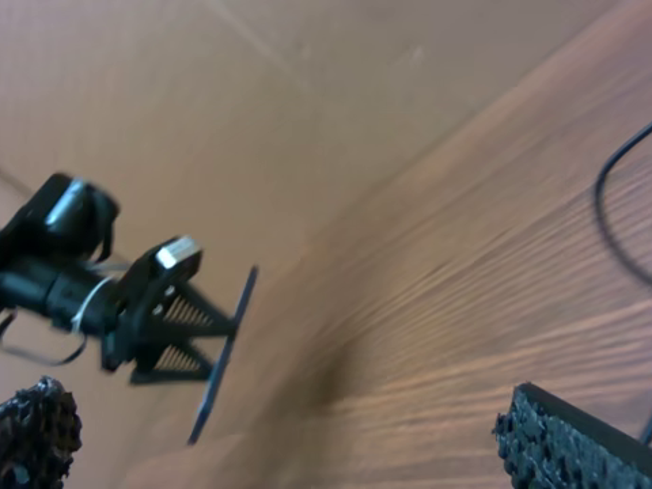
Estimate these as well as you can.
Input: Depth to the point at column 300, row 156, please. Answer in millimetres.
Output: Close to 719 millimetres.
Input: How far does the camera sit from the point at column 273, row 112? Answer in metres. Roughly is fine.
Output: The depth is 0.68 metres.
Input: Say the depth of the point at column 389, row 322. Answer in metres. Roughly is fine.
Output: About 0.46 metres from the camera.
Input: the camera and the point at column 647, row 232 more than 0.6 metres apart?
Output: No
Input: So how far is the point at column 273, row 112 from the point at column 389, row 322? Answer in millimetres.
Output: They're about 388 millimetres apart.
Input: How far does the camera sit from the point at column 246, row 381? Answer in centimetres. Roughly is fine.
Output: Estimated at 67 centimetres.
